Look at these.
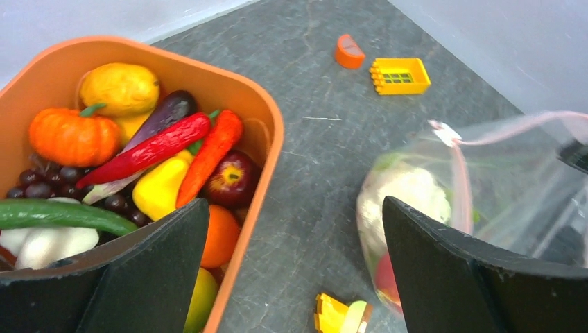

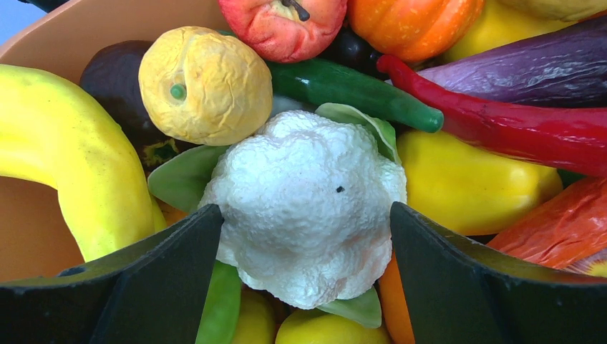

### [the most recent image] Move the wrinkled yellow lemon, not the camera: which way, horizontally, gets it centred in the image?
right

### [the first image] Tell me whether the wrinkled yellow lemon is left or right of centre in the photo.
left

